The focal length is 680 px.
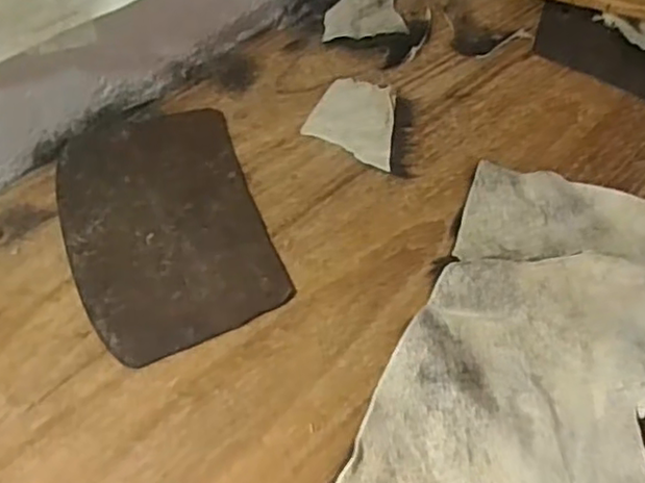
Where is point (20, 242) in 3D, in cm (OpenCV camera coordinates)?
(-21.1, 0.0, 48.2)

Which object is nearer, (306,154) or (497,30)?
(306,154)

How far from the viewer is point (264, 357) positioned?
0.419m

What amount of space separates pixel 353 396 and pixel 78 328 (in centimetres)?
18.0

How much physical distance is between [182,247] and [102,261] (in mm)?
53

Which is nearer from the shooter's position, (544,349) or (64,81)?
(544,349)

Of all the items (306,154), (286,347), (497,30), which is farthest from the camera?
(497,30)

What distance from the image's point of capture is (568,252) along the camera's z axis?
44.2 centimetres

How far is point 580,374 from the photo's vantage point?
392 millimetres

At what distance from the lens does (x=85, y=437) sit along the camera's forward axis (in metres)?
0.394

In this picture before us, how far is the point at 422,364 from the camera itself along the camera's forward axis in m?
0.387

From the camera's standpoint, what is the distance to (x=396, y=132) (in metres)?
0.527

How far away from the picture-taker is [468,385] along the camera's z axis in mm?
382

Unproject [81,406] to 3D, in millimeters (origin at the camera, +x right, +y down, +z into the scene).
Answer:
(-142, 97, 406)

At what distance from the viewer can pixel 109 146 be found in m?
0.531

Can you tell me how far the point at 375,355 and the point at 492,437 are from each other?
86 mm

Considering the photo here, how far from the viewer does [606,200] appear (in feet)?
1.533

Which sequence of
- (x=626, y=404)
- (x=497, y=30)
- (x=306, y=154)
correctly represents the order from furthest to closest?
(x=497, y=30)
(x=306, y=154)
(x=626, y=404)

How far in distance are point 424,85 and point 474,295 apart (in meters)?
0.211

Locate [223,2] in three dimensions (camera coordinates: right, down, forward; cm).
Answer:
(-8.2, -19.9, 57.0)

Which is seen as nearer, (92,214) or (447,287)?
(447,287)

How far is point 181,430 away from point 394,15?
40.4 cm

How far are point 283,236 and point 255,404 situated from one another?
0.124m
